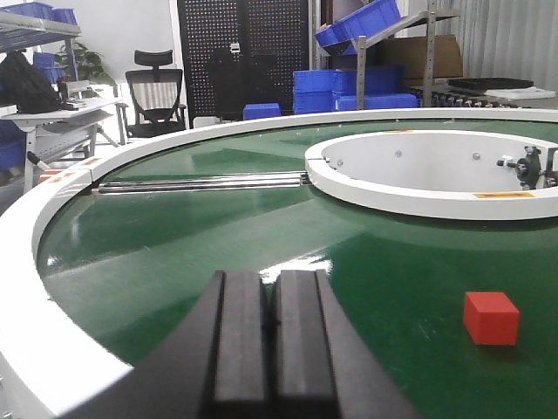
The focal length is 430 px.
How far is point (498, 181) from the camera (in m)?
1.073
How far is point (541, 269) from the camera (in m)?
0.513
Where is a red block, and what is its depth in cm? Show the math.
Location: (491, 316)
Opposite edges: (491, 291), (491, 344)
Size in the image = 344 - 291 = 53 px
True size ≈ 4.7 cm
Distance = focal length × true size / size in the image = 430 × 4.7 / 53 = 38.1 cm
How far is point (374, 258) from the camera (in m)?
0.560
